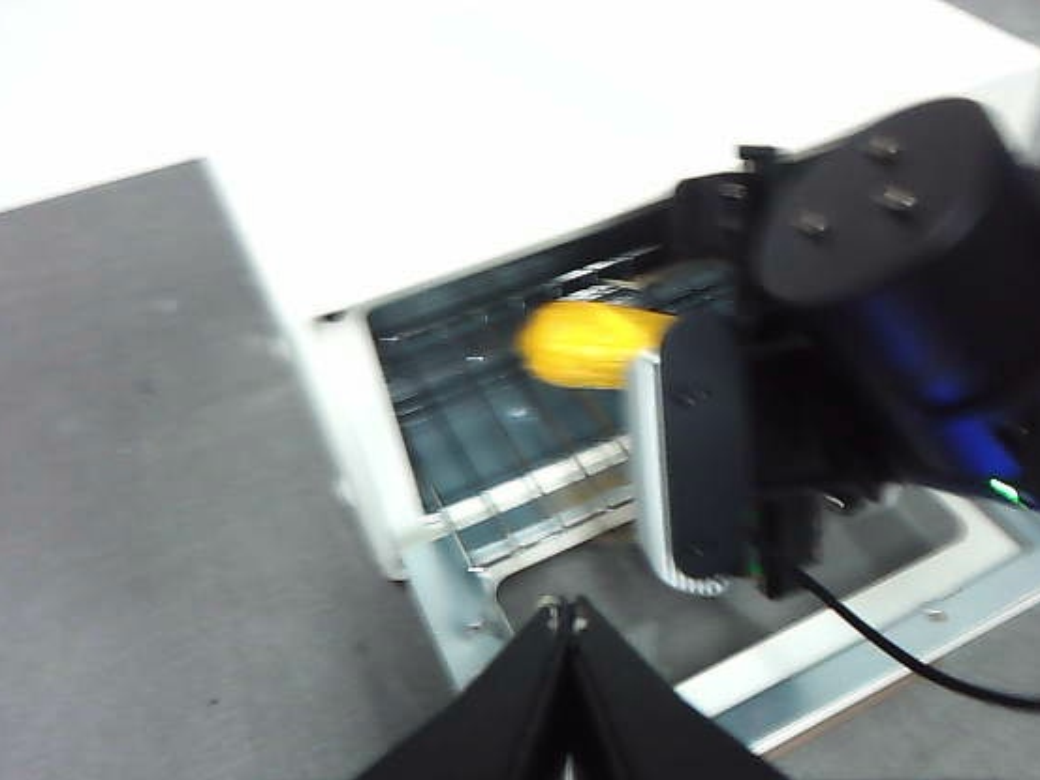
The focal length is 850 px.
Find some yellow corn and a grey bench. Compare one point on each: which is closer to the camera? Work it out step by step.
Yellow corn: pixel (593, 344), depth: about 39.7 cm
Grey bench: pixel (121, 431), depth: about 53.6 cm
Compare the depths: 39.7 < 53.6
Closer: yellow corn
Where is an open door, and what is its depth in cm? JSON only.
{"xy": [894, 630], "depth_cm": 38.2}
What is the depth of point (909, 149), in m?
0.19
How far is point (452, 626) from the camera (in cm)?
42.9
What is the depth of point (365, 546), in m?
0.47
